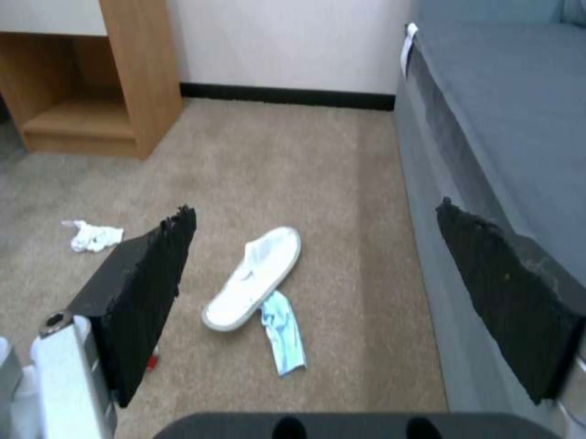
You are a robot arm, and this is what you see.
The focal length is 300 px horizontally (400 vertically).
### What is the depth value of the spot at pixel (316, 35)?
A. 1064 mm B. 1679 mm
A

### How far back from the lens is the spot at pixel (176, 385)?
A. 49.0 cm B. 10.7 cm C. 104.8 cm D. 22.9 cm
A

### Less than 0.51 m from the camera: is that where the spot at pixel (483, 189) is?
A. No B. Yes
B

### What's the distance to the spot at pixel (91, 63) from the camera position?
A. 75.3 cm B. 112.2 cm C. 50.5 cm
B

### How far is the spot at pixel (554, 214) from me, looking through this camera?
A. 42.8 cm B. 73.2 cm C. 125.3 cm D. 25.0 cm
D

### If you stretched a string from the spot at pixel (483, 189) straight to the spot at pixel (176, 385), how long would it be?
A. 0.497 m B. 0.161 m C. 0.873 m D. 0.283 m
A

